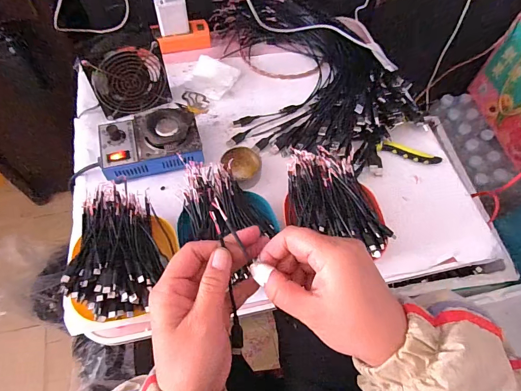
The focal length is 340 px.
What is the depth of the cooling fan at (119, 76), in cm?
56.8
